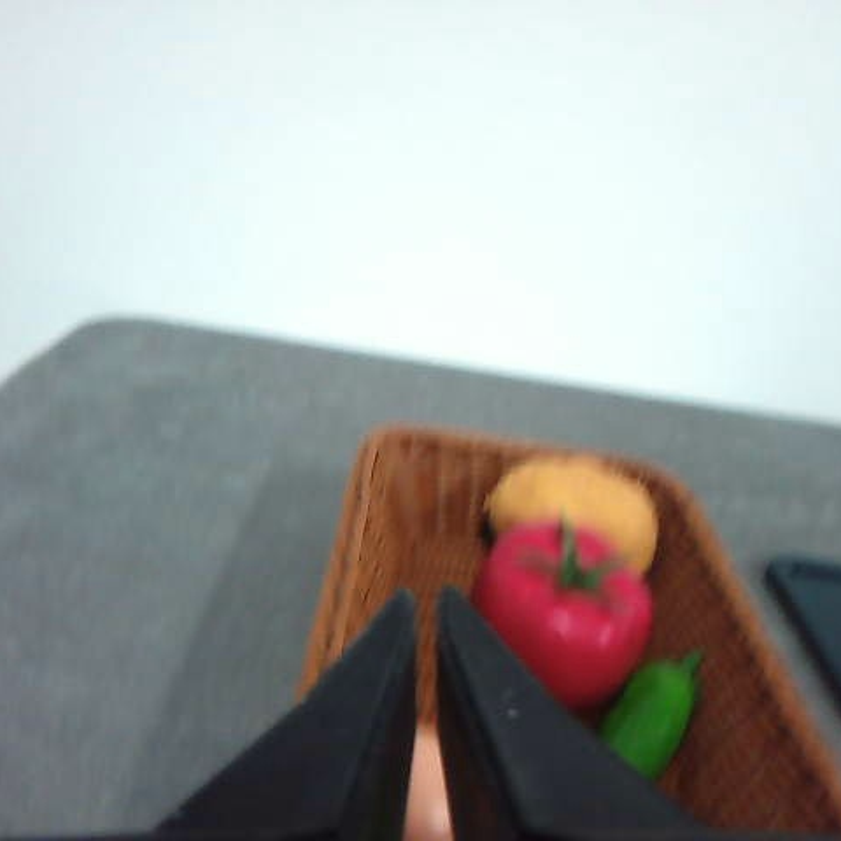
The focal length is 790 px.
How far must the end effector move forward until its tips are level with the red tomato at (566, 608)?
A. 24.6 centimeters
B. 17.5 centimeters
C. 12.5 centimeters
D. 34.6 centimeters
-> B.
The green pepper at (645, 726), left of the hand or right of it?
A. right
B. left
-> A.
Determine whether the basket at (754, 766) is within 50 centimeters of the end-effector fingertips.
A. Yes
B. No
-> A.
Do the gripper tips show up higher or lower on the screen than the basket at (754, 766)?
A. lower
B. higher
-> B.
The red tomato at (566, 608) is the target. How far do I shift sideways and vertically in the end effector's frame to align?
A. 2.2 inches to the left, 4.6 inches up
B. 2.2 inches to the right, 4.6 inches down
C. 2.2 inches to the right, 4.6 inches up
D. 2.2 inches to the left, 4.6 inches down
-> B.
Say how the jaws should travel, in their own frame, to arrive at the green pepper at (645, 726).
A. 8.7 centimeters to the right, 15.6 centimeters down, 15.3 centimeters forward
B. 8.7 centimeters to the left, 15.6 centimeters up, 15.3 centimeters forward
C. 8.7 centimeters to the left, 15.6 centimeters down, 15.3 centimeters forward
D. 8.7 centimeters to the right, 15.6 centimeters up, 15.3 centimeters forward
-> A.
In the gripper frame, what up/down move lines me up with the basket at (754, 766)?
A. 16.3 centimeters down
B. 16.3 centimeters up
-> A.
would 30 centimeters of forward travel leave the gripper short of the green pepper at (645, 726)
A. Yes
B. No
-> B.
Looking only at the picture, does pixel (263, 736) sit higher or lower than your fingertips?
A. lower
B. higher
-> A.
